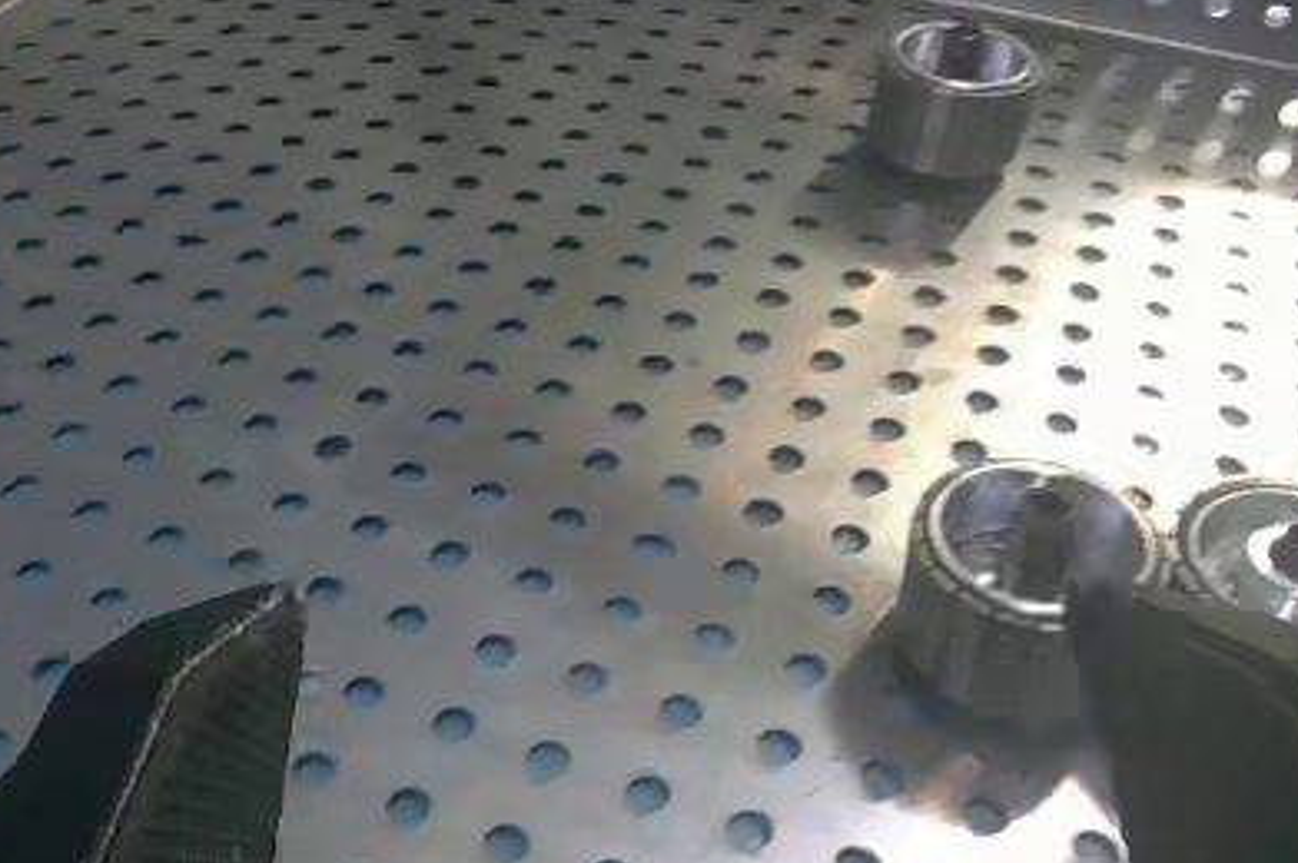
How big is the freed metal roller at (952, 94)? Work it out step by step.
Real span ≈ 3.6 cm
Opposite edges: (928, 174), (975, 21)
Apparent span = √((975 - 928)² + (174 - 21)²) = 160 px
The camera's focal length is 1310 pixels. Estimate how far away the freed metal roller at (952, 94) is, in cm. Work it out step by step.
Depth = focal length × real span / apparent span = 1310 × 3.6 / 160 = 29.5 cm
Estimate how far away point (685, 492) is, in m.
0.22
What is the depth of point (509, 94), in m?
0.32
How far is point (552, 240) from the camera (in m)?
0.27
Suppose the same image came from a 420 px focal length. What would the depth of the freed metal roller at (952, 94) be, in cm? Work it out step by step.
Depth = focal length × real span / apparent span = 420 × 3.6 / 160 = 9.4 cm
